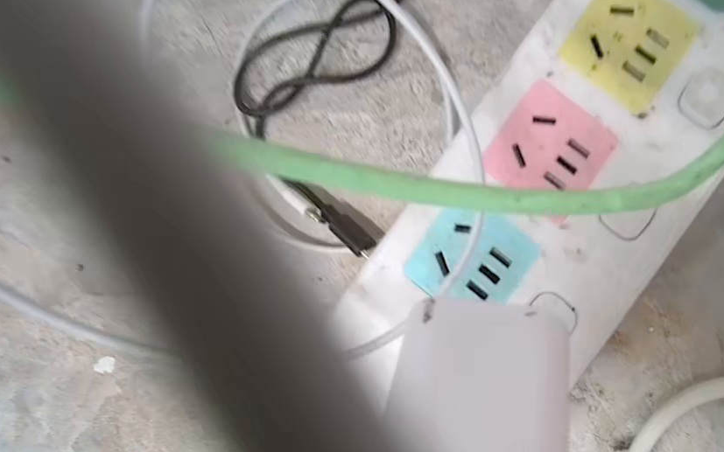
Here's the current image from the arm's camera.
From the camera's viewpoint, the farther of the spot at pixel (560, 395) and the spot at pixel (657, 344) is the spot at pixel (657, 344).
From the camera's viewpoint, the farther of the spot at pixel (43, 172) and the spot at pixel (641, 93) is the spot at pixel (43, 172).
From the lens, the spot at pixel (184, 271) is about 0.252 m away.
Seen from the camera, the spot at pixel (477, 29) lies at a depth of 0.234 m.
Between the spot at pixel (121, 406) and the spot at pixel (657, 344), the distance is 0.211 m.
